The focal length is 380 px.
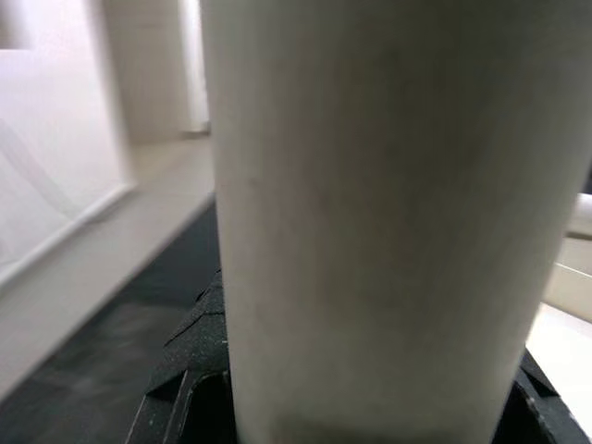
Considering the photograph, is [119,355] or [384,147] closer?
[384,147]

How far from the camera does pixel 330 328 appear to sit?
0.053 metres

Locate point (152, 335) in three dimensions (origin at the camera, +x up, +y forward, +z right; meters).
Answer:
(-0.082, 0.258, -0.100)

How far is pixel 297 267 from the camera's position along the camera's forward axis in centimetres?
5.1

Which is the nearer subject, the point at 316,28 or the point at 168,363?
the point at 316,28

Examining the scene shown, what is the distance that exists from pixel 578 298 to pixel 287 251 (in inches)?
11.05

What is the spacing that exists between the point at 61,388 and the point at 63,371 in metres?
0.014

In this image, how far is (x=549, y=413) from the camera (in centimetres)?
6.2

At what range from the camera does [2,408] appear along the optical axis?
208 mm

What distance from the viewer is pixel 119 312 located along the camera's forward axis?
0.914 ft

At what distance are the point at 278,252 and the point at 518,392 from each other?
51 mm

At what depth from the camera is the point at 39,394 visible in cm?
21.6

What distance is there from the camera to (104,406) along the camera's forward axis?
0.686 feet

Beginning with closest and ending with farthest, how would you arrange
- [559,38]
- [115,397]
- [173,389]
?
[559,38] → [173,389] → [115,397]

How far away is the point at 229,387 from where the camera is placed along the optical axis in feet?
0.204

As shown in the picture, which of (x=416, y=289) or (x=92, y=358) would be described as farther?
(x=92, y=358)

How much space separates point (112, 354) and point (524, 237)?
0.261m

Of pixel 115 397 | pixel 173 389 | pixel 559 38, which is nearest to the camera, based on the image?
pixel 559 38

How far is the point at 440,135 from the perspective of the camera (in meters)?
0.041

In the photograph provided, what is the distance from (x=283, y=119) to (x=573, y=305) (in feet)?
0.929

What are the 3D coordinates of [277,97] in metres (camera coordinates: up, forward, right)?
(0.014, 0.044, -0.002)

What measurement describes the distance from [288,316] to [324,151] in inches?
0.97

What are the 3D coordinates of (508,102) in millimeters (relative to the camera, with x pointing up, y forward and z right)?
(12, 40, 23)
